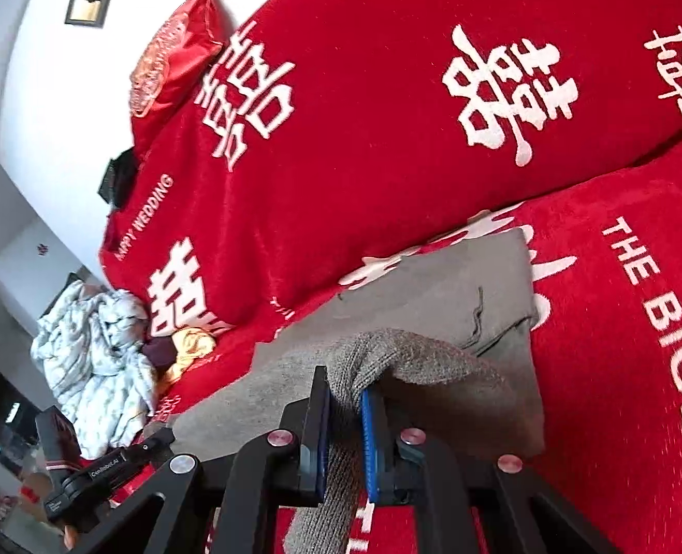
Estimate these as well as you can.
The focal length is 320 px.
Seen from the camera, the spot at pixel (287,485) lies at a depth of 6.0 cm.
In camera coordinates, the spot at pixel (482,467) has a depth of 6.1 cm.
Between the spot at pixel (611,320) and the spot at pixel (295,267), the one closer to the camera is the spot at pixel (611,320).
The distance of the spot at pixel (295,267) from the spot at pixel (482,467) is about 53.7 cm.
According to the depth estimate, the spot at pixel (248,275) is 65.2 cm from the camera.
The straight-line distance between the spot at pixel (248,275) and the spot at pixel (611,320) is 62.1 cm.
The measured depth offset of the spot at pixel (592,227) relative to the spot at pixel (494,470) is 20.6 cm.
